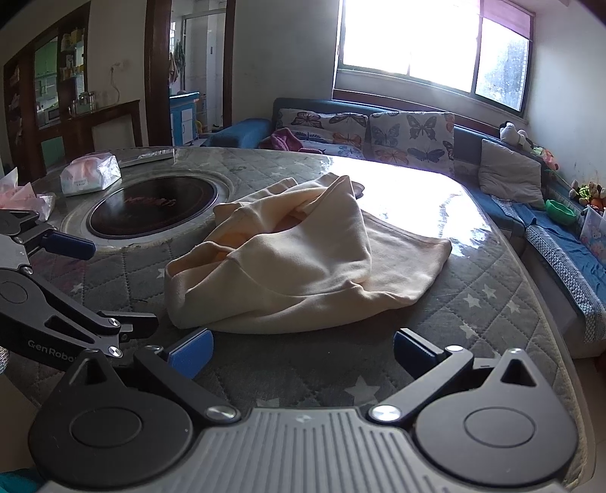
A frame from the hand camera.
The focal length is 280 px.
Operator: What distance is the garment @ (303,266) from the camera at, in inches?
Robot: 10.2 inches
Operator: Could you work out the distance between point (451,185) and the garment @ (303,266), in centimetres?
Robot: 51.7 centimetres
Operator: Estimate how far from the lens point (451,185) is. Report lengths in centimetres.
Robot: 58.8 centimetres
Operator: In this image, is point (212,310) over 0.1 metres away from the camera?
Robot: yes
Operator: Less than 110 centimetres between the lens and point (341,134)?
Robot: no
